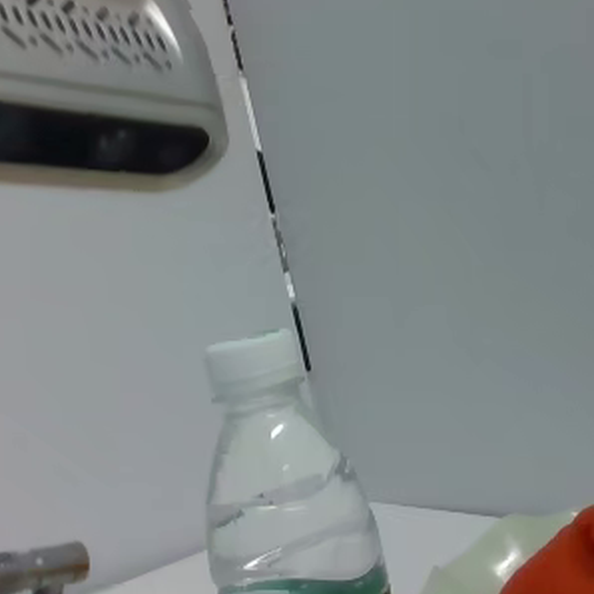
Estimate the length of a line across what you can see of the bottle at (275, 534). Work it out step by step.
Actual size: about 5.7 cm
Endpoints: (209, 549), (370, 515)
Size in pixels = sqrt((370 - 209)^2 + (549 - 515)^2) = 165 px
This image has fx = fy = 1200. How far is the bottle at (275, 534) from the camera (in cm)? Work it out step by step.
Distance = focal length * actual size / size in pixels = 1200 * 5.7 / 165 = 41.5 cm
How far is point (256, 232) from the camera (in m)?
0.950
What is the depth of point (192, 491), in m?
0.896
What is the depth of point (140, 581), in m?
0.842
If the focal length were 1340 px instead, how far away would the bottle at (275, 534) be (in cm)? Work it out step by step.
Distance = focal length * actual size / size in pixels = 1340 * 5.7 / 165 = 46.3 cm
